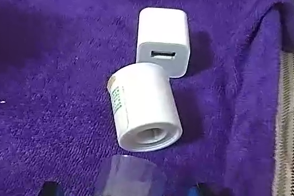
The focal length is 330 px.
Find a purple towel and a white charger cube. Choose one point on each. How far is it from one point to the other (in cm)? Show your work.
Purple towel: pixel (23, 85), depth ~ 17.7 cm
White charger cube: pixel (163, 42), depth ~ 16.1 cm
Offset in the image plane ~ 7.8 cm
Depth offset = 17.7 - 16.1 = 1.6 cm
Total distance = sqrt(offset in the image plane**2 + depth offset**2) = sqrt(7.8**2 + 1.6**2) = 8.0 cm
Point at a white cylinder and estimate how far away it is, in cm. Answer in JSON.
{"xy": [147, 110], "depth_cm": 13.7}
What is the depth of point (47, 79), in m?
0.180
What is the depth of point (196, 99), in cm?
17.2
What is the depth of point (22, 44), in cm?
19.6
